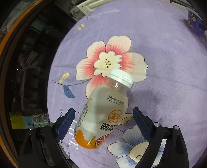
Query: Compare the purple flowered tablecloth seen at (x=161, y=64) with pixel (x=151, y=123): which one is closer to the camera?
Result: Pixel (x=151, y=123)
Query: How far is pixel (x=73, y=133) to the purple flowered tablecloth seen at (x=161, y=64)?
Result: Approximately 8.8 in
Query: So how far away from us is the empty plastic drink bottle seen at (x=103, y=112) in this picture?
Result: Approximately 3.2 in
